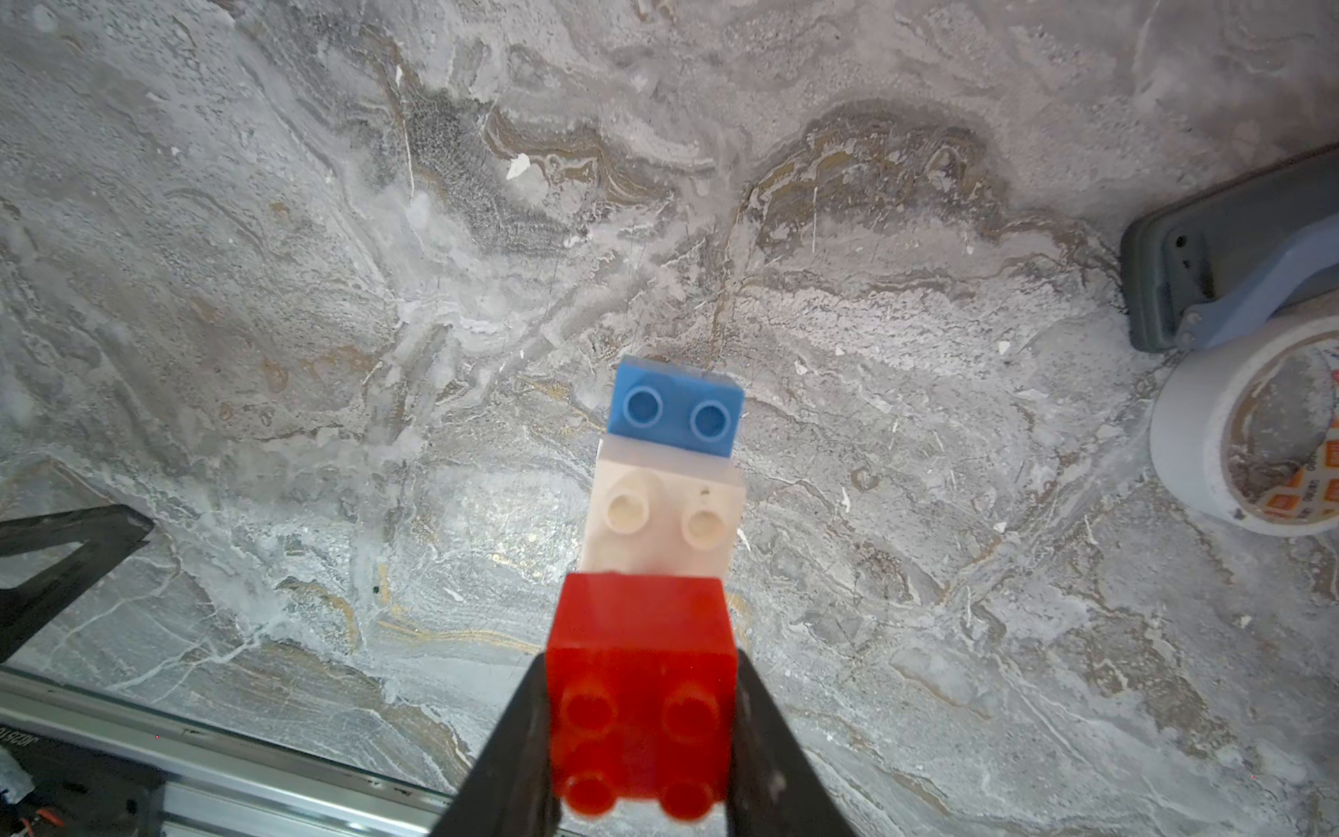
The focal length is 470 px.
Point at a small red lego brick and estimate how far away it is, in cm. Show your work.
Position in the image: (639, 655)
Edges: (548, 692), (734, 700)
Size in pixels = sqrt((734 - 548)**2 + (700 - 692)**2) = 186 px
Real size ~ 3.1 cm
Depth = focal length * real size / size in pixels = 470 * 3.1 / 186 = 7.8 cm
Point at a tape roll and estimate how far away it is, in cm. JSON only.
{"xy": [1197, 416], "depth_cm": 21.2}
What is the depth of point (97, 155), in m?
0.216
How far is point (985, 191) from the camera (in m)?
0.212
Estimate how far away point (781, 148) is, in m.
0.211
